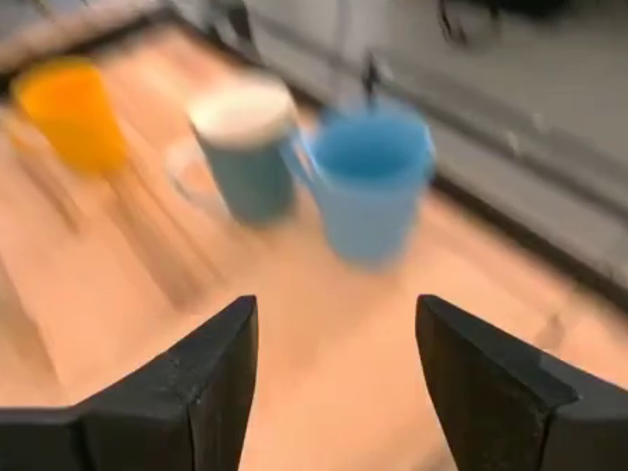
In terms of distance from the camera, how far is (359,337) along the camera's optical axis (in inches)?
13.21

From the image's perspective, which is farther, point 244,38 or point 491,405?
point 244,38

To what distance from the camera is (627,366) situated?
34.4 cm

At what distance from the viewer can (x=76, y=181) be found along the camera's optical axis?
53.3 centimetres

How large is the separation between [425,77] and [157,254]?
1.926 meters

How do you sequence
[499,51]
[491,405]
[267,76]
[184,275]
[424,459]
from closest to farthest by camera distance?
[491,405], [424,459], [184,275], [267,76], [499,51]

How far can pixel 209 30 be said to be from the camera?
0.712 metres

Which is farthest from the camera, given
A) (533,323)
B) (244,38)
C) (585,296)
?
(244,38)

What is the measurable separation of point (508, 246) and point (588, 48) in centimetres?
225.4

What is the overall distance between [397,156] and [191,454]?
0.310 metres

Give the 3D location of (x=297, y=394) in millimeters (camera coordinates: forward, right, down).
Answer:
(311, -11, 109)

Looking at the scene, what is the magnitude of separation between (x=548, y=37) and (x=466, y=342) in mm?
2638

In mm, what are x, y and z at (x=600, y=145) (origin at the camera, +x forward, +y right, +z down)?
(1748, 1085, -343)

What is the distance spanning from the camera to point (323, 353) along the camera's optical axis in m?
0.328

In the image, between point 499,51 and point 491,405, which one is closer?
point 491,405

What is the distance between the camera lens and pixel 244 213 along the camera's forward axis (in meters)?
0.453

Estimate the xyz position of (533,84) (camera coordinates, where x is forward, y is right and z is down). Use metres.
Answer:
(2.018, 0.961, -0.661)

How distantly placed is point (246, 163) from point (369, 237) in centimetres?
12.7

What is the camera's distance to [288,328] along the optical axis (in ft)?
1.126

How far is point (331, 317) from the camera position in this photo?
0.347 meters

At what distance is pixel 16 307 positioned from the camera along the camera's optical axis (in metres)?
0.425

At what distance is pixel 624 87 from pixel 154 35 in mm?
2012

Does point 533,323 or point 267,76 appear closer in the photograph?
point 533,323
